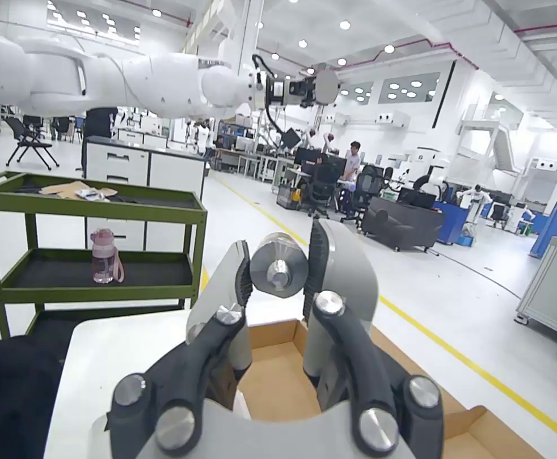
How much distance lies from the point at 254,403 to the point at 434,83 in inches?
278.07

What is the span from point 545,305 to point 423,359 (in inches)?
52.93

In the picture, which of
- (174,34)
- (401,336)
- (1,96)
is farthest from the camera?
(174,34)

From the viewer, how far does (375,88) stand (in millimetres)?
6378

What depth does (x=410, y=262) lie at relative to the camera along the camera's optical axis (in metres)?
3.067

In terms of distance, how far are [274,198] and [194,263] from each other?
3953 millimetres

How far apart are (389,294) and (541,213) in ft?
17.604

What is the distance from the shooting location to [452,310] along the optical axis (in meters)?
2.114

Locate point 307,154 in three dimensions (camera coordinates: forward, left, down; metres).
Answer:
(4.272, -0.436, -1.169)

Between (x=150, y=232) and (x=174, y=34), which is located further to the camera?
(x=174, y=34)

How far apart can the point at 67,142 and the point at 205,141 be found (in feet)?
7.737

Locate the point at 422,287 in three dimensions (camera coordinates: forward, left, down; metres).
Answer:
(2.458, -1.354, 0.541)

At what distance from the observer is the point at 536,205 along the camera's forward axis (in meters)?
5.135

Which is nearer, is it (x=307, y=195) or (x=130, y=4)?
(x=307, y=195)

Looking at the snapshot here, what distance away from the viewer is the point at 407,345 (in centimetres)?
158.2

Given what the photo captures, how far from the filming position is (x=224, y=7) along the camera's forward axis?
14.421ft

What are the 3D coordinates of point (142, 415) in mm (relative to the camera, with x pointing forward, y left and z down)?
(63, 33, 45)

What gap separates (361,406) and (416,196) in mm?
3886

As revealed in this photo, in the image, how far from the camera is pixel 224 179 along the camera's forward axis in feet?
18.367

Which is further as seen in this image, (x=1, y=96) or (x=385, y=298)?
(x=385, y=298)

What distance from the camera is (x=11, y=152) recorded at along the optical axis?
3.785m

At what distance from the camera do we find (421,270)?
2882mm

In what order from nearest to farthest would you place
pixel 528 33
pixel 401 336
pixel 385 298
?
pixel 401 336 → pixel 385 298 → pixel 528 33
